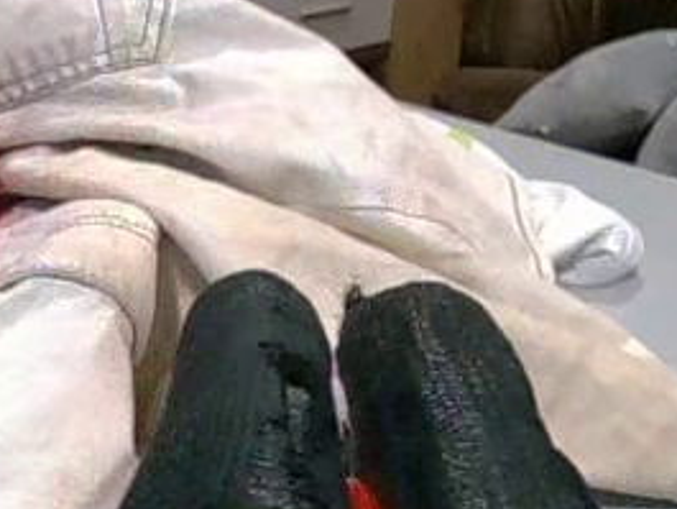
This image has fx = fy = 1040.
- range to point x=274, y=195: 41.5 centimetres
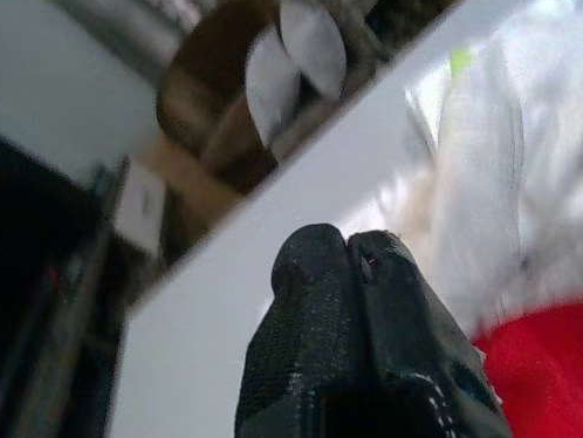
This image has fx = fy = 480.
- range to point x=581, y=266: 29.4 centimetres
